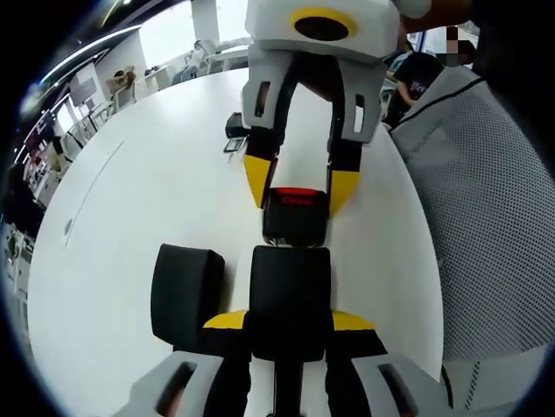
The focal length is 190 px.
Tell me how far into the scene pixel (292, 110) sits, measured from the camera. 28.9 cm
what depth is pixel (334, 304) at 12.6 cm
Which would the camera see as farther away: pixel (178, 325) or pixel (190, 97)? pixel (190, 97)
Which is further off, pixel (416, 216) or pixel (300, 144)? pixel (300, 144)
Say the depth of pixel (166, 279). 11.4 cm
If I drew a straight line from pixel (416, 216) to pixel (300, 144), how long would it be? 16.7 cm
